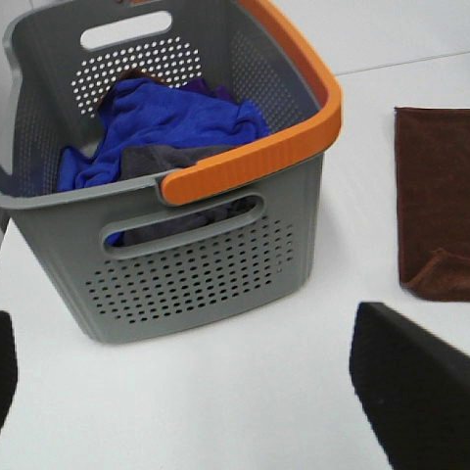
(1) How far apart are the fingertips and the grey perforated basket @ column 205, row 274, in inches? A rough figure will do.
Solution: Around 11 inches.
